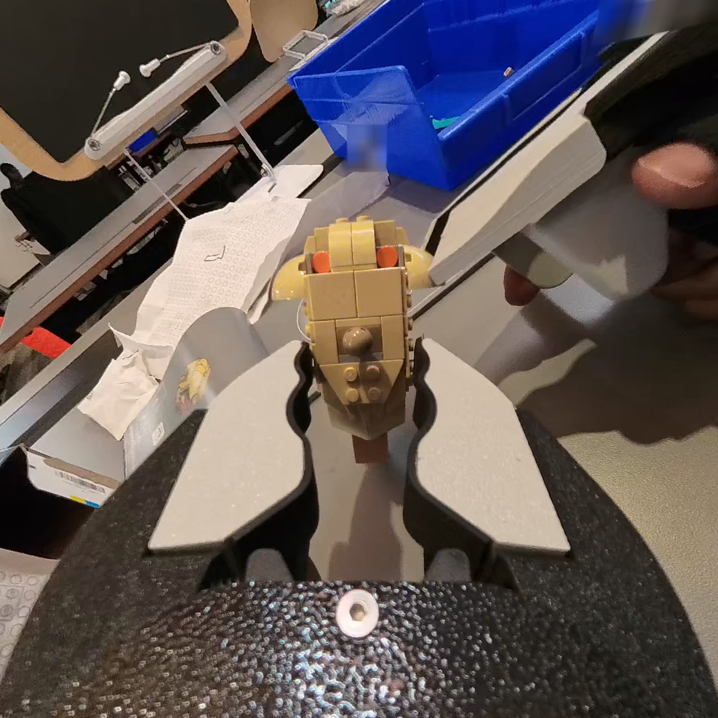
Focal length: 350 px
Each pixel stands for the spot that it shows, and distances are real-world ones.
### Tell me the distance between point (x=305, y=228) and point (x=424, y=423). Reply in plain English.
The actual distance between point (x=305, y=228) and point (x=424, y=423) is close to 315 millimeters.

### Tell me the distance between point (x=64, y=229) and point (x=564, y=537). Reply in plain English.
The actual distance between point (x=64, y=229) and point (x=564, y=537) is close to 2887 millimeters.

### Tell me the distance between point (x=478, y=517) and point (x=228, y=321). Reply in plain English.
The actual distance between point (x=478, y=517) and point (x=228, y=321) is close to 269 millimeters.

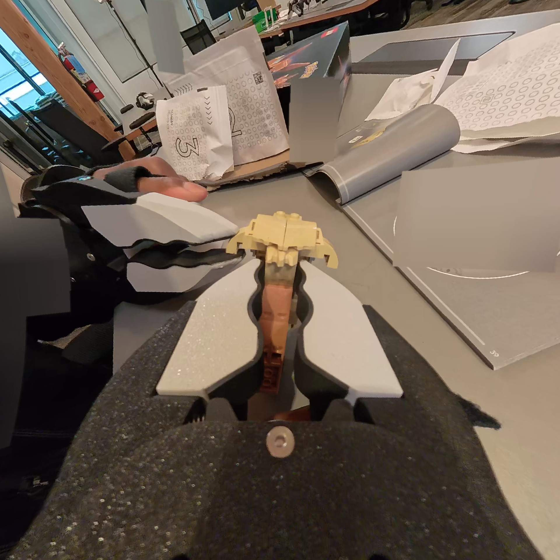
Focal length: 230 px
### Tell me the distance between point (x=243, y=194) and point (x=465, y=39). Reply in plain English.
The actual distance between point (x=243, y=194) and point (x=465, y=39) is close to 458 millimeters.

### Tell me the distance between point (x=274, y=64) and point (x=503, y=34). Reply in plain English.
The actual distance between point (x=274, y=64) and point (x=503, y=34) is close to 358 millimeters.

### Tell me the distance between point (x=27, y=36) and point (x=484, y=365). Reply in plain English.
The actual distance between point (x=27, y=36) and point (x=484, y=365) is close to 3198 millimeters.

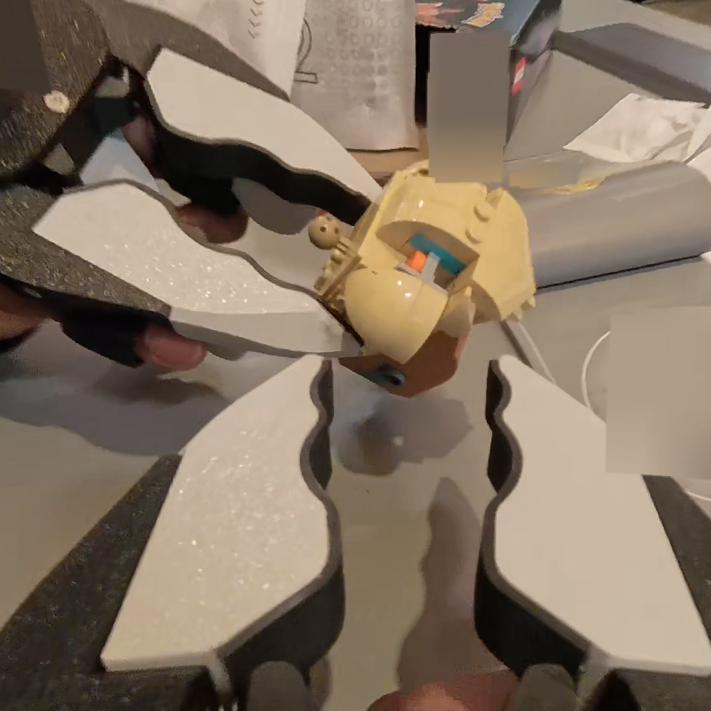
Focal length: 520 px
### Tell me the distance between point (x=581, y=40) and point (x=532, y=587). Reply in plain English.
The actual distance between point (x=581, y=40) and point (x=532, y=587) is close to 660 millimeters.

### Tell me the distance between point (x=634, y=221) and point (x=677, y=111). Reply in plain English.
The actual distance between point (x=634, y=221) and point (x=677, y=111) is close to 166 millimeters.

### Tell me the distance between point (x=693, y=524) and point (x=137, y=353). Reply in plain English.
The actual distance between point (x=693, y=524) and point (x=137, y=353) is close to 162 millimeters.

